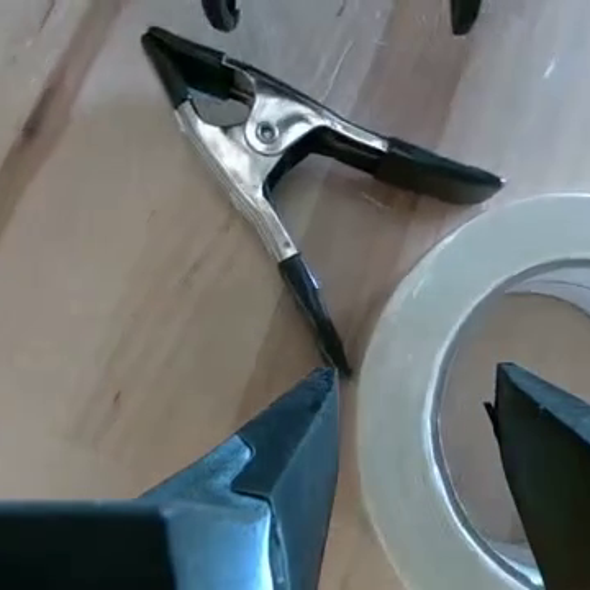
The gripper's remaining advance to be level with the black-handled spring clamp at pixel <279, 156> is 4.9 cm.
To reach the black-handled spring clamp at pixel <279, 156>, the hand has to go left.
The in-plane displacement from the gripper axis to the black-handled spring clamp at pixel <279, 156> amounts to 3.5 cm left and 4.1 cm up.
